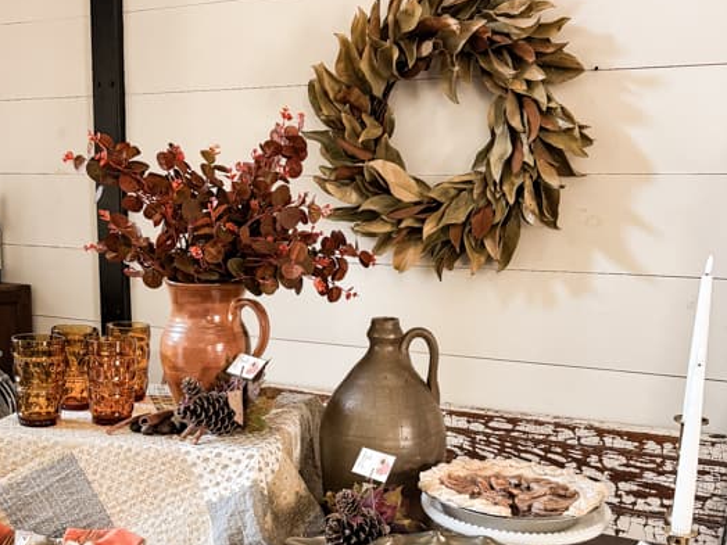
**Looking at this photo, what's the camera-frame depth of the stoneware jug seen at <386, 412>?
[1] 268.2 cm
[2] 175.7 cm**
[2]

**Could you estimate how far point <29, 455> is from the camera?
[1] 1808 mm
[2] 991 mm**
[1]

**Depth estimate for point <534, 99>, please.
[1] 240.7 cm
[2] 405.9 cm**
[1]

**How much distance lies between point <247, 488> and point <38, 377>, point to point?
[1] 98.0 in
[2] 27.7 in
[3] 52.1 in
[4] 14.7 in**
[4]

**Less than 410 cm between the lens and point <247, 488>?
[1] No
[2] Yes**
[2]

